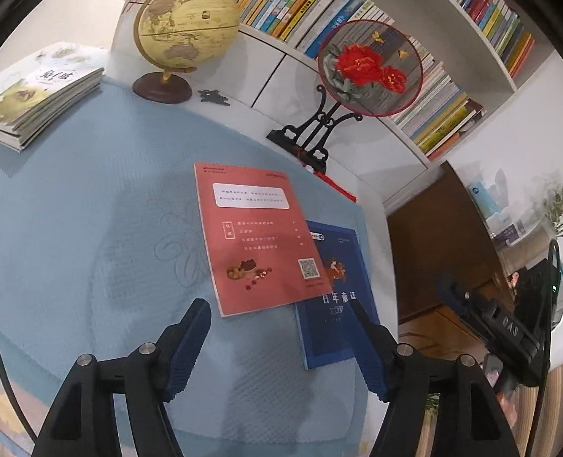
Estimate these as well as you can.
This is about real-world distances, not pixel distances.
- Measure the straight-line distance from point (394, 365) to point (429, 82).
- 669mm.
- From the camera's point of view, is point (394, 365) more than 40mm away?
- Yes.
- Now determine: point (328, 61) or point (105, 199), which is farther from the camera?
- Point (328, 61).
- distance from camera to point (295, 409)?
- 210mm.
